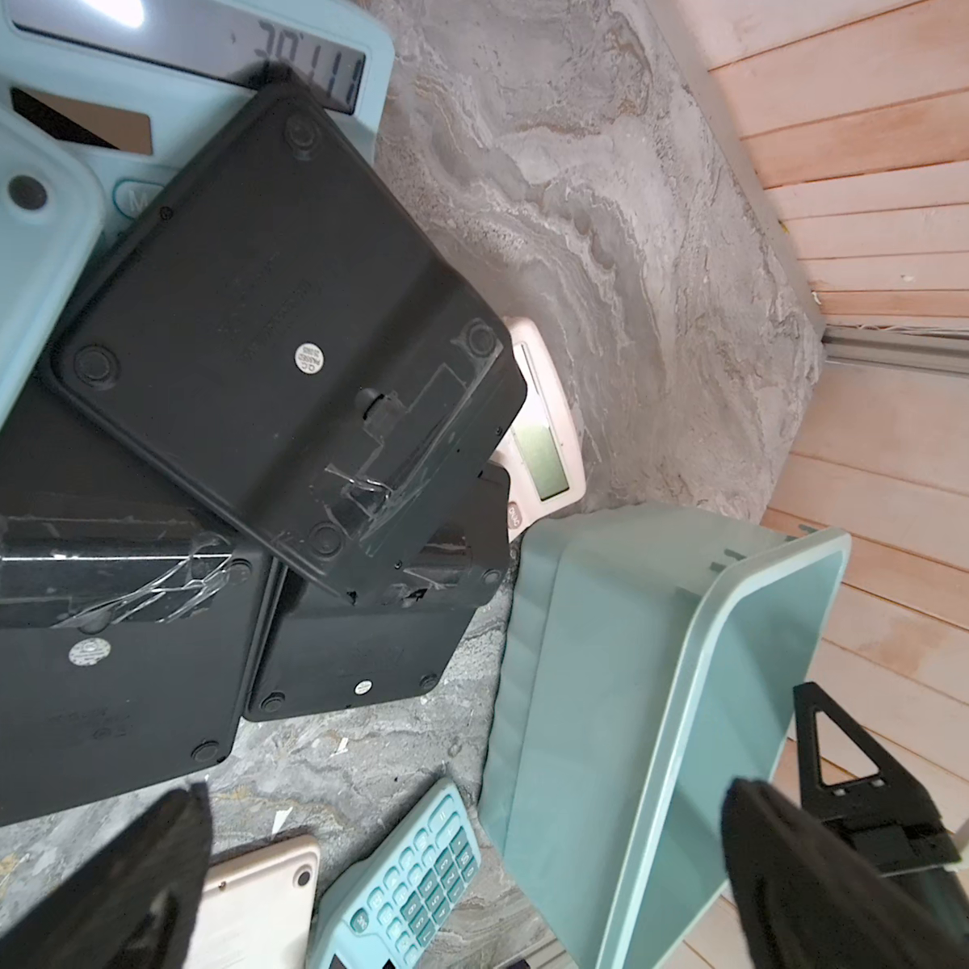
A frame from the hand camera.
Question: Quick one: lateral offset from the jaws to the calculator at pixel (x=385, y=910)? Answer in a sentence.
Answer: The TCP must translate sideways to align with the calculator at pixel (x=385, y=910), by 5.2 cm to the left.

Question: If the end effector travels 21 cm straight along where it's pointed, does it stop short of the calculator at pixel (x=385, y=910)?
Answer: no

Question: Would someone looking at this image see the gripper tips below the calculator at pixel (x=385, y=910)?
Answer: No.

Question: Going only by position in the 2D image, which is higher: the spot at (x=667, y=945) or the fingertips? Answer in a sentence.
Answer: The fingertips are higher in the 2D image.

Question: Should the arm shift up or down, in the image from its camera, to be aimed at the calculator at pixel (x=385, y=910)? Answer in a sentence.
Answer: In the wrist camera frame, the gripper points at the calculator at pixel (x=385, y=910) by going down.

